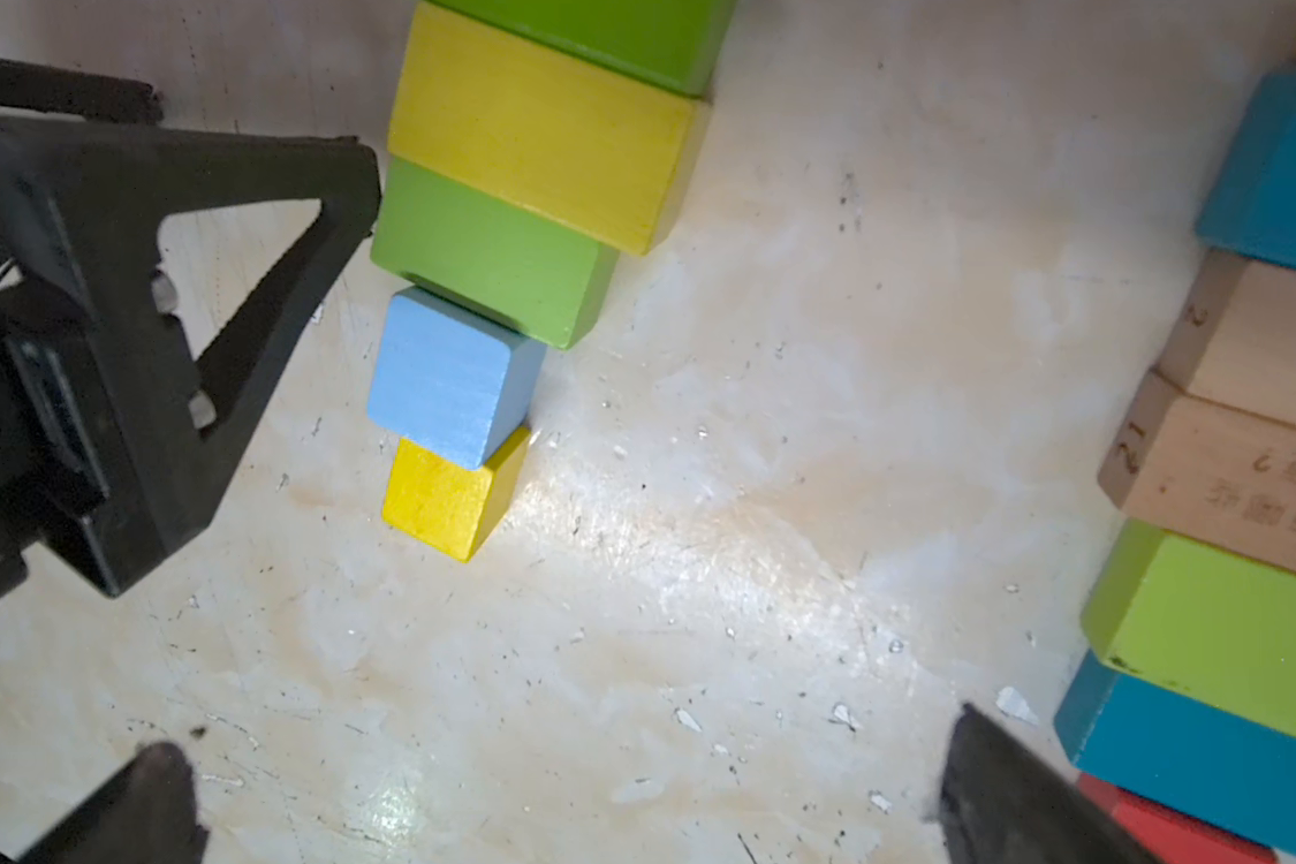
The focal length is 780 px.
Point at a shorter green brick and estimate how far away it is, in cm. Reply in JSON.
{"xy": [490, 257], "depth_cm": 16.8}
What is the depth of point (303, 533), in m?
0.232
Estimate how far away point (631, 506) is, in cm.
19.8
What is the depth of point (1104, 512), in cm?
16.6
